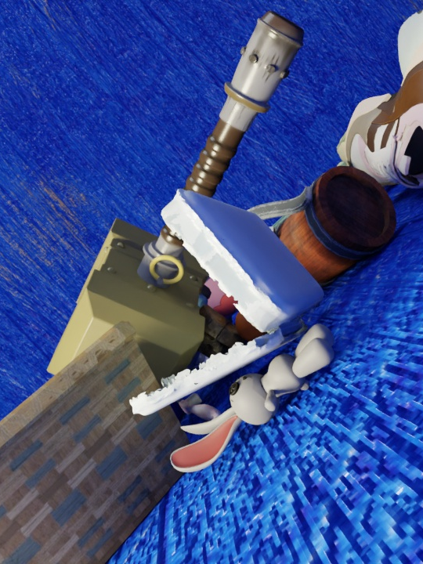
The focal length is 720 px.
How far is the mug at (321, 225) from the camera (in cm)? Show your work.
Opposite edges: (285, 246), (382, 185)
Actual size across the view ≈ 10.1 cm
Size in the image = √((382 − 285)² + (246 − 185)²) = 115 px
Distance from the camera = focal length × actual size / size in the image = 720 × 10.1 / 115 = 63.2 cm
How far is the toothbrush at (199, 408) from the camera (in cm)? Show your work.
Opposite edges: (178, 401), (220, 413)
Actual size across the view ≈ 3.5 cm
Size in the image = √((220 − 178)² + (413 − 401)²) = 44 px
Distance from the camera = focal length × actual size / size in the image = 720 × 3.5 / 44 = 57.3 cm
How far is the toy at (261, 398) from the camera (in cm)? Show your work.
Opposite edges: (170, 462), (333, 339)
Actual size across the view ≈ 11.3 cm
Size in the image = √((333 − 170)² + (462 − 339)²) = 204 px
Distance from the camera = focal length × actual size / size in the image = 720 × 11.3 / 204 = 39.9 cm
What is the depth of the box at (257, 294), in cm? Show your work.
Opposite edges: (180, 189), (180, 399)
Actual size across the view ≈ 13.7 cm
Size in the image = 399 − 189 = 210 px
Distance from the camera = focal length × actual size / size in the image = 720 × 13.7 / 210 = 47.0 cm
